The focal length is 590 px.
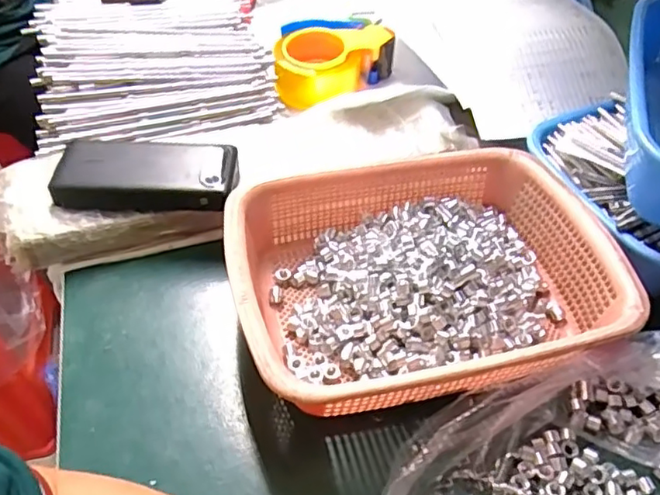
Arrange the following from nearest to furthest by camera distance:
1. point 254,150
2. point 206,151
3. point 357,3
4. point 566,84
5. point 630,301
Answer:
1. point 630,301
2. point 206,151
3. point 254,150
4. point 566,84
5. point 357,3

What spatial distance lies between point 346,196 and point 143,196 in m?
0.176

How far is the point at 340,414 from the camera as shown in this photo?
417 mm

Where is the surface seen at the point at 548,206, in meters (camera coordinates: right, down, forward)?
(0.195, -0.036, 0.523)

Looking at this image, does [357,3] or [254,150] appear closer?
[254,150]

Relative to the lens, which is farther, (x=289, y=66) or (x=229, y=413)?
(x=289, y=66)

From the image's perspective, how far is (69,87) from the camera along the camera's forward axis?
1.979ft

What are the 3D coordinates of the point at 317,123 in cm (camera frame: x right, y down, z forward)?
(-1.3, -13.0, 62.1)

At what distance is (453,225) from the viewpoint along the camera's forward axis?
53.1cm

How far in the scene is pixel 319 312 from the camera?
0.471 meters

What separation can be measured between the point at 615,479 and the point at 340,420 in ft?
0.632

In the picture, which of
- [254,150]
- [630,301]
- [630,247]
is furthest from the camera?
[254,150]

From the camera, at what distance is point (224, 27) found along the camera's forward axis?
2.269ft

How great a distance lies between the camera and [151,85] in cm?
61.6

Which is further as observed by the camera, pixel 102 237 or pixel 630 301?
pixel 102 237

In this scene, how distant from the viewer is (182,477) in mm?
403

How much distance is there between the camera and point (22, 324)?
1048 mm

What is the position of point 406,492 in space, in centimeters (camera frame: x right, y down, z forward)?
(5.1, 16.3, 39.3)

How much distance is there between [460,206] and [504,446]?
0.724ft

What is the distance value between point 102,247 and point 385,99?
32.1cm

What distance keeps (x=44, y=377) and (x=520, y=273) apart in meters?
0.943

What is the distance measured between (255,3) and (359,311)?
577 millimetres

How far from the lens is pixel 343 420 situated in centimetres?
43.1
